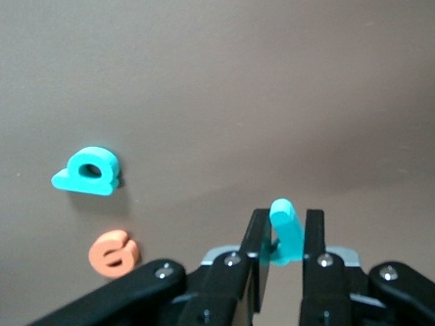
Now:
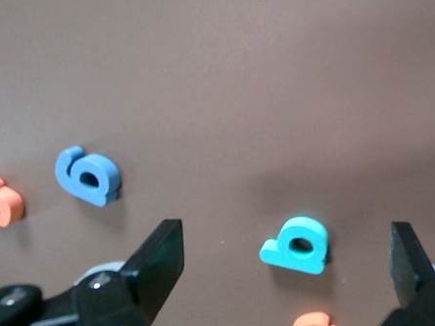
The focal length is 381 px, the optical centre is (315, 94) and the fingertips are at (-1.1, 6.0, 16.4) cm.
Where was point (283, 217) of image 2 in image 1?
[76, 148]
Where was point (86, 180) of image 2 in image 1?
out of view
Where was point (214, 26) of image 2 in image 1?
out of view
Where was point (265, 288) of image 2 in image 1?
[65, 212]
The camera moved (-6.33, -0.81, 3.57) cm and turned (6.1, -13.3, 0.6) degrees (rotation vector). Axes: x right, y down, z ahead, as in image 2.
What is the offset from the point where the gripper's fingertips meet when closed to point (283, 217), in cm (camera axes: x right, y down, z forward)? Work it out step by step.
Match in image 1: (76, 148)
Lens distortion: small
Without the rotation = (76, 148) rotated by (-6.1, 13.3, -0.6) degrees = (183, 184)
Parallax in x = 183 − 283 = -100 px
Pixels from centre = 183 − 315 = -132 px
Depth = (focal length × move right − pixels from centre × move ahead) / parallax = (381 × (-6.33) − (-132) × 3.57) / (-100) = (-2411.73 − (-471.24)) / (-100) = -1940.49 / (-100) = 19.4 cm
Right of the camera = (x − centre x) × depth / focal length = (283 − 315) × 19.4 / 381 = -1.6 cm
Down from the camera = (y − centre y) × depth / focal length = (217 − 94) × 19.4 / 381 = 6.3 cm
Offset = (right, down, depth) − fingertips = (-1.6, 6.3, 19.4) − (-1.1, 6.0, 16.4) = (-0.5, 0.3, 3.0) cm
Between the fingers? no
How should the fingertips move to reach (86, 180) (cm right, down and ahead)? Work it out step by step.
Match in image 1: out of view, so can't triangulate
Depth ≈ 20.0 cm
Right of the camera ≈ -12.2 cm
Down from the camera ≈ 4.6 cm
Offset = (right, down, depth) − fingertips = (-12.2, 4.6, 20.0) − (-1.1, 6.0, 16.4) = (-11.1, -1.4, 3.6) cm
Between the fingers? no
